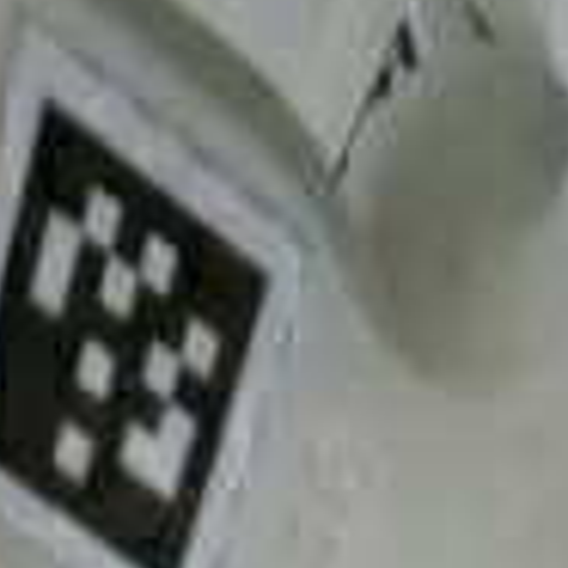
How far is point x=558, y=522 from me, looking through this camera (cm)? I'd estimate 8.5 cm.
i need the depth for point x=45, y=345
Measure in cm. Roughly 8.1 cm.
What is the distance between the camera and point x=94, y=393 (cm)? Around 8.2 cm.
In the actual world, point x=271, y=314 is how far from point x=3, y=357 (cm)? The distance is about 2.3 cm.
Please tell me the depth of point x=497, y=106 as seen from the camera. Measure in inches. It's about 4.5 in away.
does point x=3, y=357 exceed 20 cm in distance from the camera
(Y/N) N
